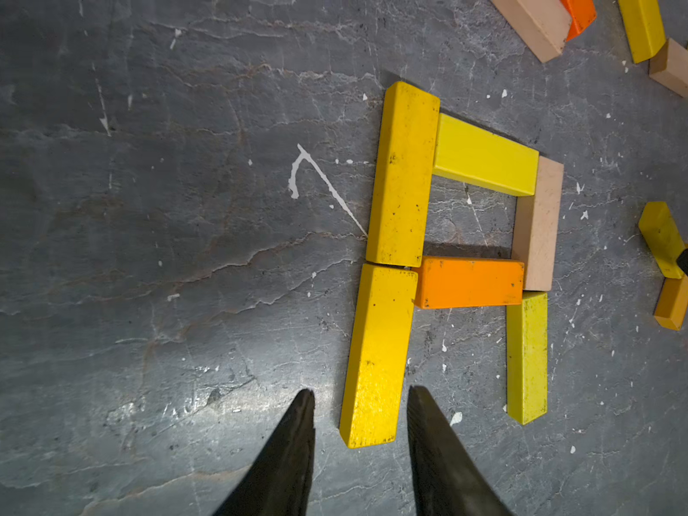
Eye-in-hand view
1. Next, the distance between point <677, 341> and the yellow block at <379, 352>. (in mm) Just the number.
434
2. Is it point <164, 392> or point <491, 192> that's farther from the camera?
point <491, 192>
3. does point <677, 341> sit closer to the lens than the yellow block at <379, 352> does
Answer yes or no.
No
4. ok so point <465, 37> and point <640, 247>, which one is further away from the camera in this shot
point <640, 247>
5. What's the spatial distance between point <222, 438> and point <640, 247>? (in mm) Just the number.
400
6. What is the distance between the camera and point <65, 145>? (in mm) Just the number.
112
